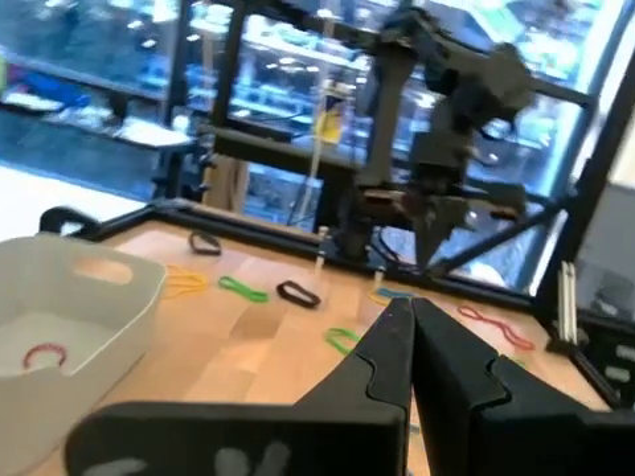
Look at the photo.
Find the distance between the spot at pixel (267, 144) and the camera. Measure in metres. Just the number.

1.05

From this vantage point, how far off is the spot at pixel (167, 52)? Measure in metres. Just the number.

2.83

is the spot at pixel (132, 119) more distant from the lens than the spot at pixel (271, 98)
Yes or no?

No

